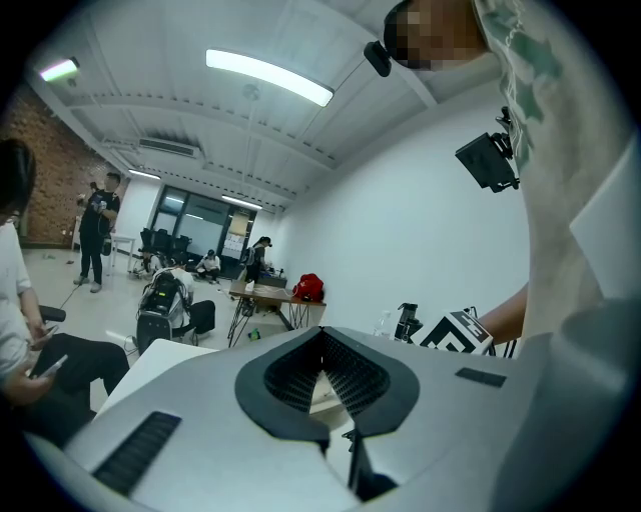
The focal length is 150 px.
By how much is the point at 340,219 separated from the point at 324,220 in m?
0.411

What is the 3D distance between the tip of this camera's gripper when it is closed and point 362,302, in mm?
1213

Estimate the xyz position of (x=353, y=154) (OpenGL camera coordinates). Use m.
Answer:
(0.489, 1.510, -1.977)

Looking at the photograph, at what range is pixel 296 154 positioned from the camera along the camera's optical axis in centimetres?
210.9

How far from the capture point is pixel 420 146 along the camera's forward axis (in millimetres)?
1011

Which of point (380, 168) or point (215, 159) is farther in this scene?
point (215, 159)

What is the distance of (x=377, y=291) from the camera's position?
3.699ft

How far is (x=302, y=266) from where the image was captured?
2420 millimetres

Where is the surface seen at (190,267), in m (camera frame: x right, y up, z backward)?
(-3.663, -0.328, -3.536)

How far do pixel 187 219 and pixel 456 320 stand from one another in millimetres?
5390

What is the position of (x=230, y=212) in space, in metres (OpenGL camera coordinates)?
(-2.645, 1.296, -4.038)

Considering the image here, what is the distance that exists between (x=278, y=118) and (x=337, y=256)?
2070 millimetres

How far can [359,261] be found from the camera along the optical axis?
54.62 inches

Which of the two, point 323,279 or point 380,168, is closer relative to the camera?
point 380,168

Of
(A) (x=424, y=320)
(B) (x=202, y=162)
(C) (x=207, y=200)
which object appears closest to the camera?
(A) (x=424, y=320)

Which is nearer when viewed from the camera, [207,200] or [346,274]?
[346,274]

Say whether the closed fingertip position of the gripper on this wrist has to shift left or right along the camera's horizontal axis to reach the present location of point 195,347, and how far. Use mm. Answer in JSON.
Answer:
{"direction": "left", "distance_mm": 411}

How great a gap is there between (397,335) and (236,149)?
359.0 centimetres

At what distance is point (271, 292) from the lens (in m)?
1.547

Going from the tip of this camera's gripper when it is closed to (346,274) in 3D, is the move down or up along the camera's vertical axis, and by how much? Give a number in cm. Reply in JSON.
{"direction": "down", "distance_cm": 13.3}

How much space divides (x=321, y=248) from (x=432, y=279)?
146.0cm

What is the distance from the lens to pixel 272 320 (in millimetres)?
2535

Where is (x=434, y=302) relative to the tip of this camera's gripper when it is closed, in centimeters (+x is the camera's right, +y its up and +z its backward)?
(65.7, -21.9, -63.2)

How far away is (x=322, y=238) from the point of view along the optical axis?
211.0cm

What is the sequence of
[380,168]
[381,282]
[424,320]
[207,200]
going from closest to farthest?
[424,320]
[381,282]
[380,168]
[207,200]

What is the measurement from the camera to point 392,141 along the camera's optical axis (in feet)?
4.372

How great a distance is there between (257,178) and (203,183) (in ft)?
6.521
